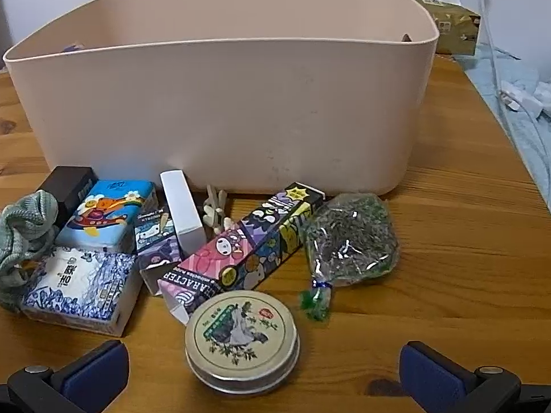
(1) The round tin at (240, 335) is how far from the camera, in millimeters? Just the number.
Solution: 195
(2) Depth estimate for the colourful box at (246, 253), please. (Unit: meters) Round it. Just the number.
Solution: 0.23
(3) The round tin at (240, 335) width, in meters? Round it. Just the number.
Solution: 0.05
